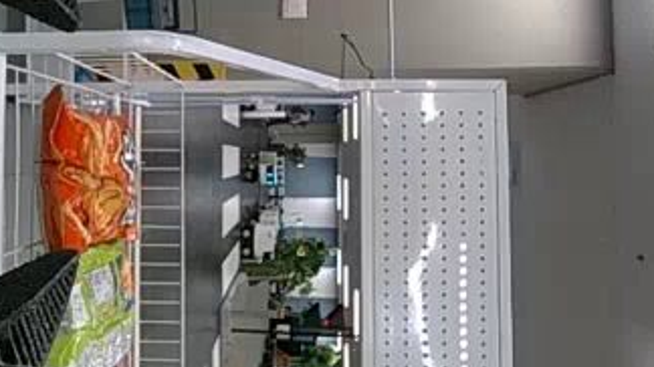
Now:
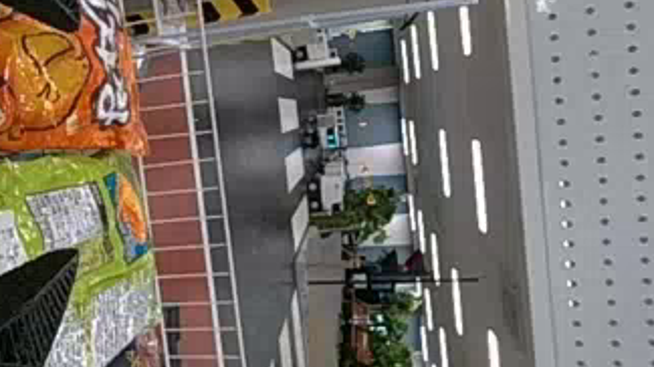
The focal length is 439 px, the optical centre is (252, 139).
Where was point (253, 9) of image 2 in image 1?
[210, 75]
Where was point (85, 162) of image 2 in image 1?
[107, 249]
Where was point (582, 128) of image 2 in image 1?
[397, 250]
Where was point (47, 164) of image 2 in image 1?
[91, 253]
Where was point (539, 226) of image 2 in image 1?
[371, 306]
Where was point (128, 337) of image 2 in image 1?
[117, 360]
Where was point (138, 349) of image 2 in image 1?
out of view
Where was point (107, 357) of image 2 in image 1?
out of view
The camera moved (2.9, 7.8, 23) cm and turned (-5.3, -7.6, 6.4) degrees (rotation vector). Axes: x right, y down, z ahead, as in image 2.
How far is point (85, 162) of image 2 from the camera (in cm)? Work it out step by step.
Match in image 1: (107, 249)
Lens distortion: small
Without the rotation = (107, 249) rotated by (5.3, 7.6, -6.4) degrees = (181, 215)
Shift in x = 181 - 85 = 96 px
Pixels from centre = 181 - 252 = -71 px
Depth = (focal length * move right - pixels from centre * move ahead) / shift = (439 * 2.9 - (-71) * 23) / 96 = (1273.1 - (-1633)) / 96 = 2906.1 / 96 = 30.3 cm
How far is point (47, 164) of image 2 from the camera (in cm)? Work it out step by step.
Match in image 1: (91, 253)
Lens distortion: small
Without the rotation = (91, 253) rotated by (5.3, 7.6, -6.4) degrees = (167, 220)
Shift in x = 167 - 47 = 120 px
Pixels from centre = 167 - 252 = -85 px
Depth = (focal length * move right - pixels from centre * move ahead) / shift = (439 * 2.9 - (-85) * 23) / 120 = (1273.1 - (-1955)) / 120 = 3228.1 / 120 = 26.9 cm
